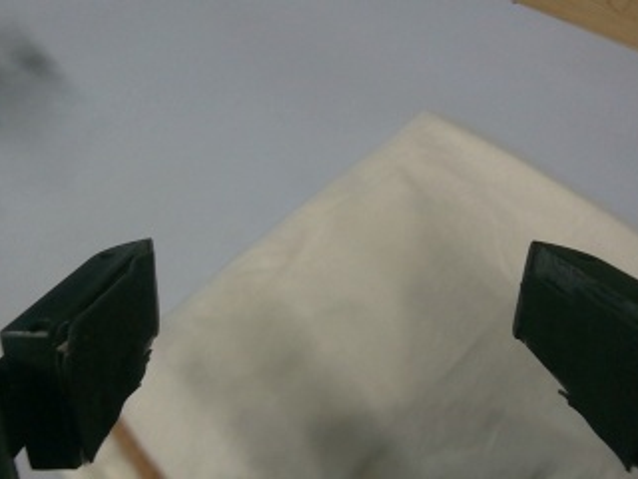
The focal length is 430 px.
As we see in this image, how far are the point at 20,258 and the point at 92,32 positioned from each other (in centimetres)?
22.0

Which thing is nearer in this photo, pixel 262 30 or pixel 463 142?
pixel 463 142

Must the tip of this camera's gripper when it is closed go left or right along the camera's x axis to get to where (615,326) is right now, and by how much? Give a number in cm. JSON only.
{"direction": "right", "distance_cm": 4.5}

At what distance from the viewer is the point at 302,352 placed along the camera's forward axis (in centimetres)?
18.3

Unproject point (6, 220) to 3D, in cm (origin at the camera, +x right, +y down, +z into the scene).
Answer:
(-17.8, -1.1, 23.5)

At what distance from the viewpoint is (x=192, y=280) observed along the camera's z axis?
0.205m

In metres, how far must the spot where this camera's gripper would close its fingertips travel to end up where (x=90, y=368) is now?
0.062

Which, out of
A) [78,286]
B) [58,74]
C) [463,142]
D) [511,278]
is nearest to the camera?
[78,286]

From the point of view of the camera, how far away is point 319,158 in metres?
0.246

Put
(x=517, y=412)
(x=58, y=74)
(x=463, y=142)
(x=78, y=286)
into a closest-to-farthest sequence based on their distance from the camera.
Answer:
(x=78, y=286)
(x=517, y=412)
(x=463, y=142)
(x=58, y=74)

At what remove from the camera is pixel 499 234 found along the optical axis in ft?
0.691

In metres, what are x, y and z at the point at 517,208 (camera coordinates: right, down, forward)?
(0.097, -0.015, 0.219)

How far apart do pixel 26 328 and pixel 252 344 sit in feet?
0.435

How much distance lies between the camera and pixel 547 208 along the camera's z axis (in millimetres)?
219

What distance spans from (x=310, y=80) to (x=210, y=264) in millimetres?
148

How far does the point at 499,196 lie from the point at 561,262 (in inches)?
5.87

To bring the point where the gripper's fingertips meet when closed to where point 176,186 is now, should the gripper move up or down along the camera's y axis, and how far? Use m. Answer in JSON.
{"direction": "up", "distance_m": 0.036}

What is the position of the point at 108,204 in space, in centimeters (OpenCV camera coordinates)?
(-11.8, -2.0, 23.6)

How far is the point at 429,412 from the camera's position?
0.168 meters

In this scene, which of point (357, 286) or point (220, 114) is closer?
point (357, 286)

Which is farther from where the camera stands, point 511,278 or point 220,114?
point 220,114

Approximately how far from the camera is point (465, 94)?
270mm

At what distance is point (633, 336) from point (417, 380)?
11.5cm

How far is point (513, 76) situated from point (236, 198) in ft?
0.619

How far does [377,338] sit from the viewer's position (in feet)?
0.607

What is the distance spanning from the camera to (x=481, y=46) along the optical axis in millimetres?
296

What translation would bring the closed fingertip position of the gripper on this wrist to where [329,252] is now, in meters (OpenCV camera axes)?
(0.003, 0.000, 0.098)
